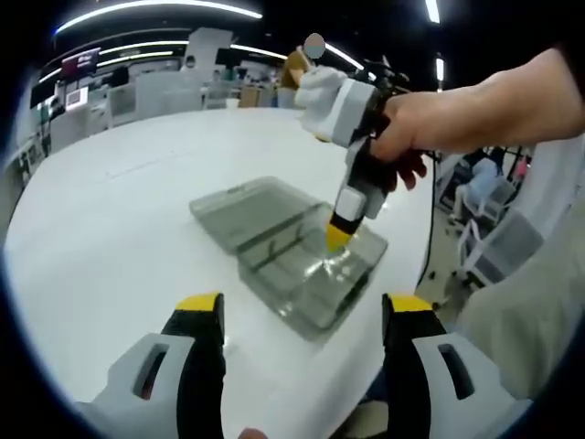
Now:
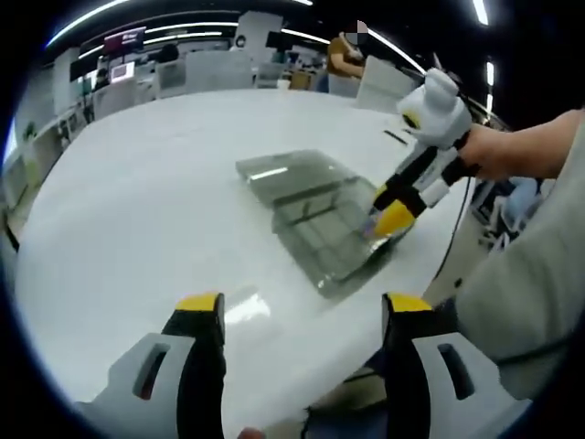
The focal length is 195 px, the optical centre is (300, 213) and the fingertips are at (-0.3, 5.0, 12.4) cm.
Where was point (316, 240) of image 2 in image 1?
[288, 282]
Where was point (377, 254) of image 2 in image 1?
[359, 285]
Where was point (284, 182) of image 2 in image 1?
[244, 221]
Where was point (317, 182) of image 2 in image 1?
[281, 217]
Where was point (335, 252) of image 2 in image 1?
[311, 291]
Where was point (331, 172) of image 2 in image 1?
[292, 202]
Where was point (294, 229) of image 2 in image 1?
[262, 273]
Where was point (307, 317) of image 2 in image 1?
[297, 365]
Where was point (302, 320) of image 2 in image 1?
[292, 369]
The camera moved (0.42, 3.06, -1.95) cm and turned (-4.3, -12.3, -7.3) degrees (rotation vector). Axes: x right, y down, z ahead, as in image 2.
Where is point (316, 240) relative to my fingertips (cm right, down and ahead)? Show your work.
Match in image 1: (288, 282)
Lens distortion: too large to triangulate
Depth ≈ 24.8 cm
Right of the camera = (x − centre x) × depth / focal length = (316 − 300) × 24.8 / 195 = 2.0 cm
Down from the camera = (y − centre y) × depth / focal length = (240 − 213) × 24.8 / 195 = 3.4 cm
From the fingertips = (right, down, depth) − fingertips = (2.0, 3.4, 24.8) − (-0.3, 5.0, 12.4) = (2.3, -1.6, 12.4) cm
Between the fingers? no
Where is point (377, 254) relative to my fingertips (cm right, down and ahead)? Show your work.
Match in image 1: (359, 285)
Lens distortion: too large to triangulate
Depth ≈ 21.0 cm
Right of the camera ≈ 8.9 cm
Down from the camera ≈ 4.8 cm
From the fingertips = (right, down, depth) − fingertips = (8.9, 4.8, 21.0) − (-0.3, 5.0, 12.4) = (9.2, -0.2, 8.6) cm
Between the fingers? no
